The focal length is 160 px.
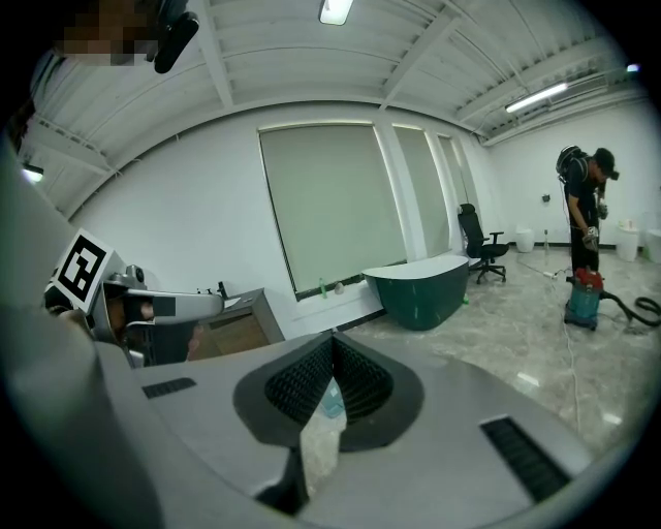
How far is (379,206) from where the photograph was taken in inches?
77.52

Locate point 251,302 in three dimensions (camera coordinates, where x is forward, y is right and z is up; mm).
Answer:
(1127, -640, -321)

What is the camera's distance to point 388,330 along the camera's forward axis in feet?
5.126

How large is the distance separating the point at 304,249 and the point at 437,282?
1.392m

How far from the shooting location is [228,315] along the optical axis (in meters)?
1.010

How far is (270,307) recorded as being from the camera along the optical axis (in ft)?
5.096

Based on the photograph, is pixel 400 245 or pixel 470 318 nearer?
pixel 470 318

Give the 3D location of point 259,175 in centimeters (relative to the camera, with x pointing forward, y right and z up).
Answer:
(144.3, -77.3, 90.9)

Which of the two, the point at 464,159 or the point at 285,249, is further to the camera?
the point at 464,159

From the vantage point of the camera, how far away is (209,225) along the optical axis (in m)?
1.353

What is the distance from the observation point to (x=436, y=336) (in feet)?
4.010

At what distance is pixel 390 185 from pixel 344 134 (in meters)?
0.946

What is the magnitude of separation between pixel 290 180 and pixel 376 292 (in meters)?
1.564

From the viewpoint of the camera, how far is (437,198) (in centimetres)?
217.2

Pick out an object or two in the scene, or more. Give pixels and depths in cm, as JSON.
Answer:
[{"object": "dustpan", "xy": [328, 400], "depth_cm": 83.5}]

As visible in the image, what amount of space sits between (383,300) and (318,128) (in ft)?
7.308

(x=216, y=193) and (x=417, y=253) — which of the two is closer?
(x=216, y=193)

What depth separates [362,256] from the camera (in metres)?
1.958
